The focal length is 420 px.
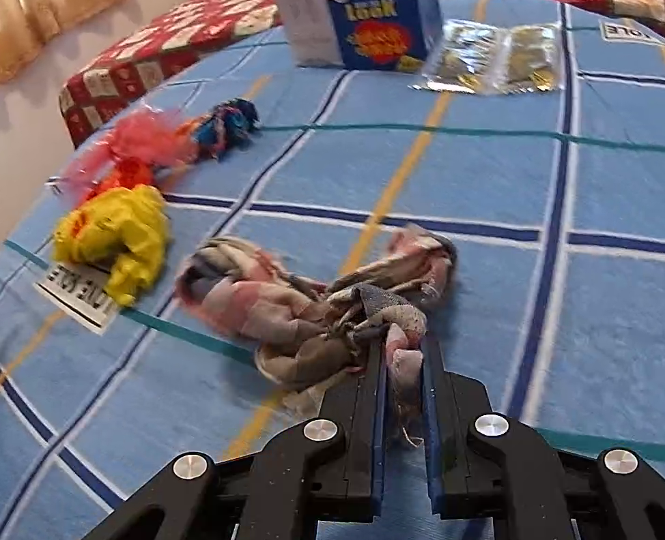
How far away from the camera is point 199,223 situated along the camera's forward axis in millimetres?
227

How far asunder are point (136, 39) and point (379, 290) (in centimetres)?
110.3

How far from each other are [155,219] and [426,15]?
23.6cm

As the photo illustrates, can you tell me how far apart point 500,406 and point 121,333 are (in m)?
0.171

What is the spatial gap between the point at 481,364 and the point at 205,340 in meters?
0.110

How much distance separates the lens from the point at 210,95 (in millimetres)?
348

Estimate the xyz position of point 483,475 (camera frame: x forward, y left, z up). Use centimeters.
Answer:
(6.6, -2.6, -3.8)

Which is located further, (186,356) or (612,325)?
(186,356)

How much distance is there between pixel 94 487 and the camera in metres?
0.127

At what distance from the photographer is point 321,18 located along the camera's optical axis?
0.994 ft

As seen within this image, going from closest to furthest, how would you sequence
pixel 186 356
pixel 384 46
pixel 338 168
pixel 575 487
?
1. pixel 575 487
2. pixel 186 356
3. pixel 338 168
4. pixel 384 46

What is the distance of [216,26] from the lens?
2.131 feet

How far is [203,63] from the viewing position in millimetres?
420

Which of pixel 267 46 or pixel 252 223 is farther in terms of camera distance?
pixel 267 46

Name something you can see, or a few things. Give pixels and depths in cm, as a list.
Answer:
- crumpled patterned cloth (321, 301): 13.8 cm
- small blue-and-orange scrap (229, 123): 26.3 cm
- yellow wrapper (120, 232): 20.1 cm

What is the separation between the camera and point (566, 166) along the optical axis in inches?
6.79

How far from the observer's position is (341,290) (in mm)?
136

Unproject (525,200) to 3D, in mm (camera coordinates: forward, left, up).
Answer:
(167, -83, 30)
